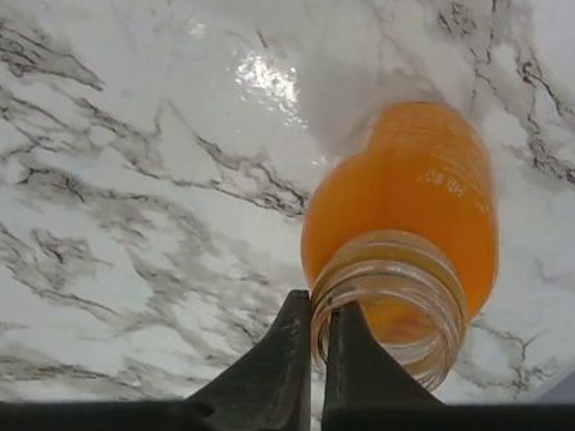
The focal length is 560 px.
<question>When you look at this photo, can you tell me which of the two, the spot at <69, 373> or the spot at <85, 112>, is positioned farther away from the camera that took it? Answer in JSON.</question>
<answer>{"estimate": "spot at <69, 373>"}</answer>
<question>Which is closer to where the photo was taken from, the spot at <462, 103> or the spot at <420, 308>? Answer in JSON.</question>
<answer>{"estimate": "spot at <420, 308>"}</answer>
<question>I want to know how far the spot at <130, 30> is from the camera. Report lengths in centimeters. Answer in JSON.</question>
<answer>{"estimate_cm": 20.9}</answer>
